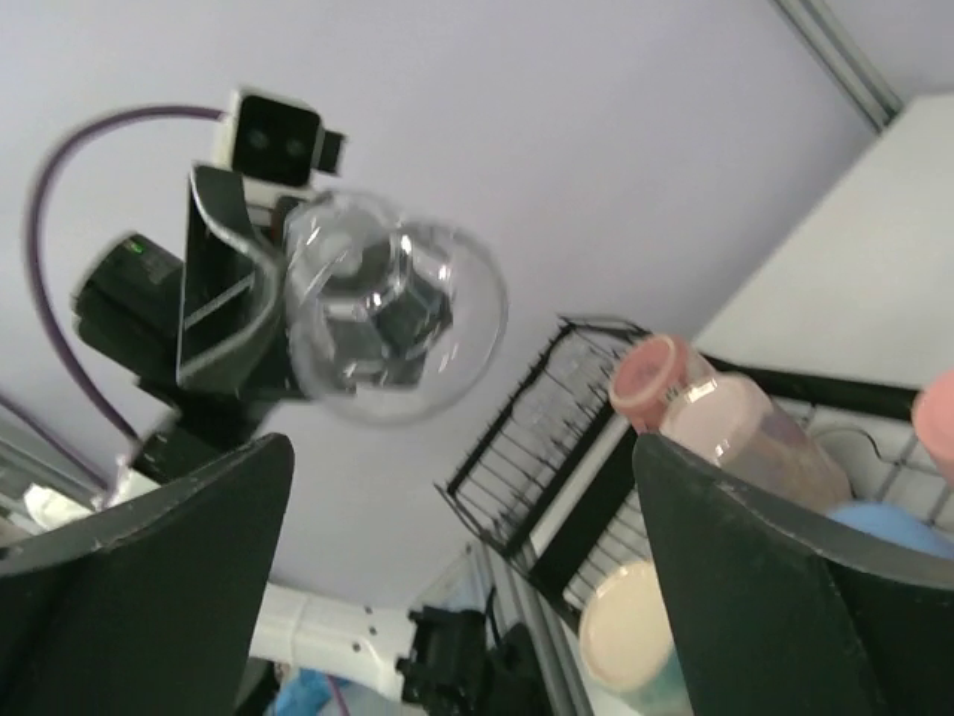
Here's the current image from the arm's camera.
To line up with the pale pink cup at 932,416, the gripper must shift right.
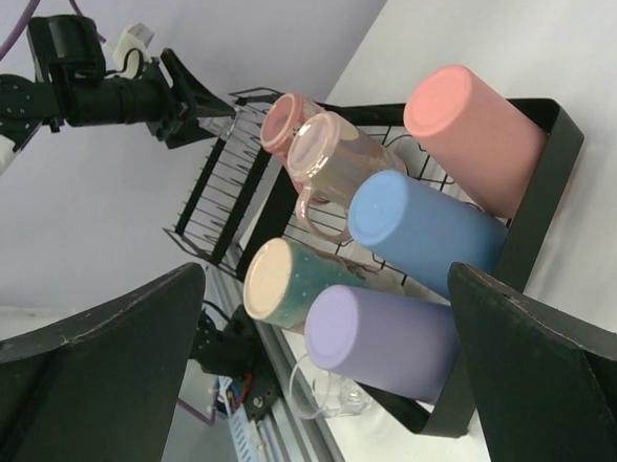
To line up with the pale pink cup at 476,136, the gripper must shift right.
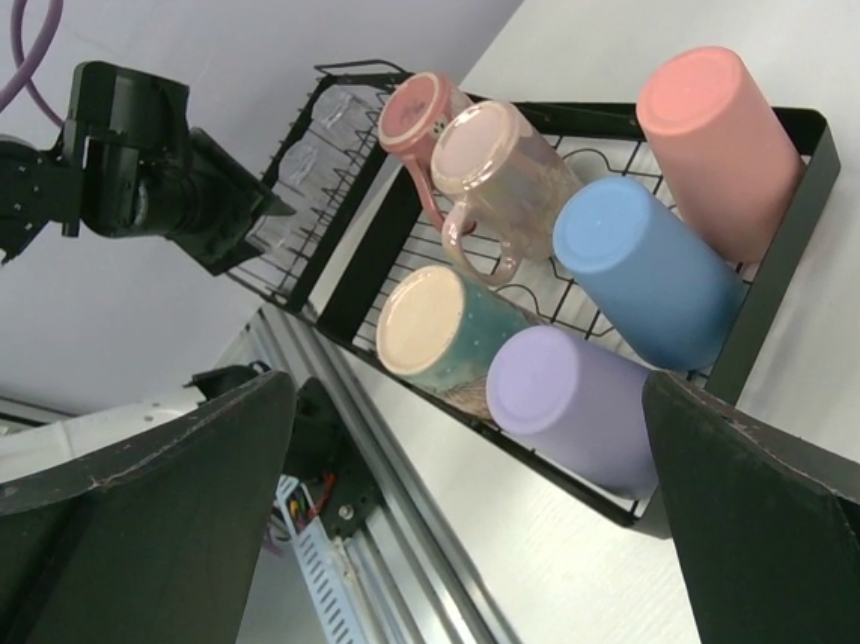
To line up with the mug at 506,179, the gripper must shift right.
